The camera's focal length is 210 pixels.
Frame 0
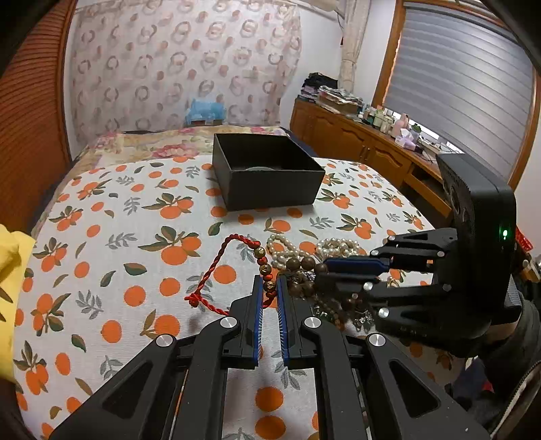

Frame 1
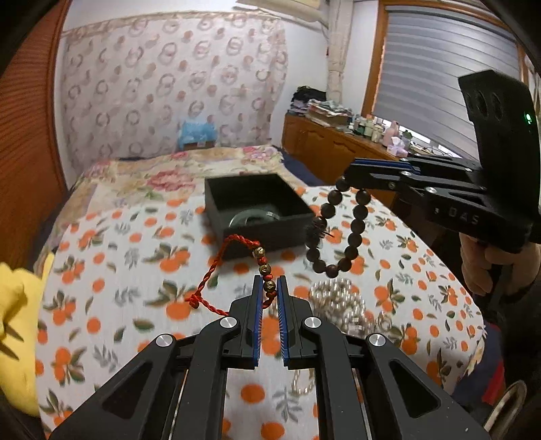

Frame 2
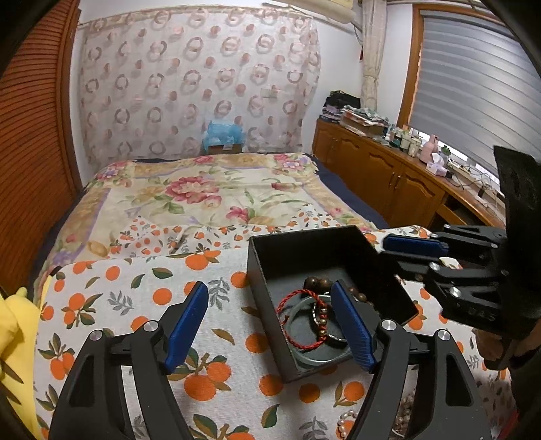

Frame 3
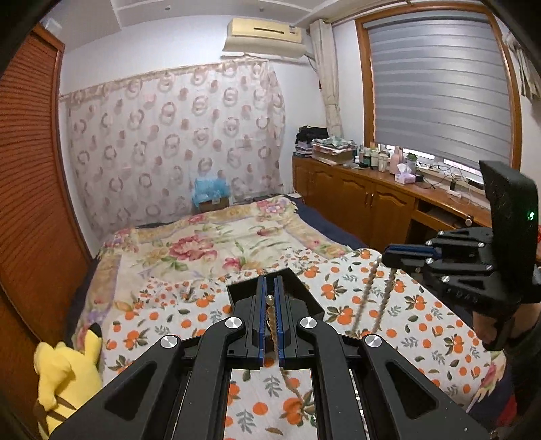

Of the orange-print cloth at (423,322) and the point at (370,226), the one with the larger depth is the point at (370,226).
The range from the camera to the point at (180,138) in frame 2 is 1661 millimeters.
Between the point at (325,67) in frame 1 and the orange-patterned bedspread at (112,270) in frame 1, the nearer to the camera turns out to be the orange-patterned bedspread at (112,270) in frame 1.
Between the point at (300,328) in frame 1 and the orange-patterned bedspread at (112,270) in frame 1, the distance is 256 millimeters.
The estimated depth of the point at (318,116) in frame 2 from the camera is 1966 millimeters.
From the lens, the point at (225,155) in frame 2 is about 1241 millimeters away.
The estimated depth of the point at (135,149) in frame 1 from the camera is 1610 millimeters.
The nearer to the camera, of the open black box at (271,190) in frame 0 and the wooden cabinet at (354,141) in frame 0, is the open black box.
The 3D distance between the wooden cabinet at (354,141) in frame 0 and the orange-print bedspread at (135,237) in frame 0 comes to 1692 millimeters.
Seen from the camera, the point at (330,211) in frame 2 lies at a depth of 910 millimeters.
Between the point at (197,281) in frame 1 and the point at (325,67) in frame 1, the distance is 2657 millimeters.
